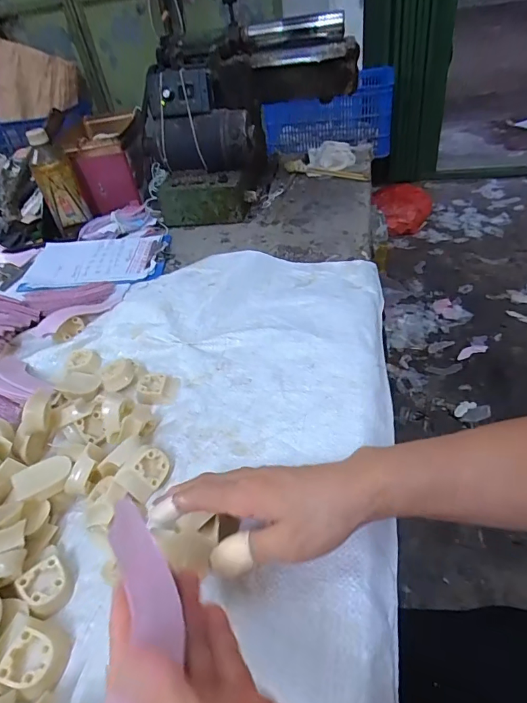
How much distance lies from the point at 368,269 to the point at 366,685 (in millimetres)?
459

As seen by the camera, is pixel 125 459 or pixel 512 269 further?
pixel 512 269

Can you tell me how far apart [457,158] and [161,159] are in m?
2.357

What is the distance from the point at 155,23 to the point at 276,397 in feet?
7.392

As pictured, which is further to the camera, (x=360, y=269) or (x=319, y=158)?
(x=319, y=158)

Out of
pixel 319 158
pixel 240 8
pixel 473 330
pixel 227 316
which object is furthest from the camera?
pixel 240 8

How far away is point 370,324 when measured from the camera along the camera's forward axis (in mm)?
501

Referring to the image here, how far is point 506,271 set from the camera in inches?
66.32

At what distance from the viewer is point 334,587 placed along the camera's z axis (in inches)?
11.96

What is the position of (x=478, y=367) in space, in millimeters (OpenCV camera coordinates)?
(686, 51, 1350)

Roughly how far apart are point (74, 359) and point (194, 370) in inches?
6.08

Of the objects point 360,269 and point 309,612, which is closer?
point 309,612

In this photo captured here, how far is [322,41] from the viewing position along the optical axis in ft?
2.187

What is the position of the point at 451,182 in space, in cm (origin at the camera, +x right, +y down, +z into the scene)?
(101.5, -90.8, 227.6)

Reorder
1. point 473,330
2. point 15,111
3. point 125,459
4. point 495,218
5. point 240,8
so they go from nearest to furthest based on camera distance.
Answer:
point 125,459 < point 473,330 < point 240,8 < point 495,218 < point 15,111

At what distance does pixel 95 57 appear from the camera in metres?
2.242

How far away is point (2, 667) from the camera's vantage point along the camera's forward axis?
27.0 cm

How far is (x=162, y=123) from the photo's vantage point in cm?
69.0

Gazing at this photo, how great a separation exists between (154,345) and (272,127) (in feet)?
5.722

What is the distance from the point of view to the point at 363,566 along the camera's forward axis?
1.021 ft

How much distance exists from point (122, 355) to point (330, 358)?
25.4 centimetres

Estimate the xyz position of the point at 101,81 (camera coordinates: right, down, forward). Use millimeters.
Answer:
(-902, -1502, 2352)

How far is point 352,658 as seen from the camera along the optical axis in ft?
0.893
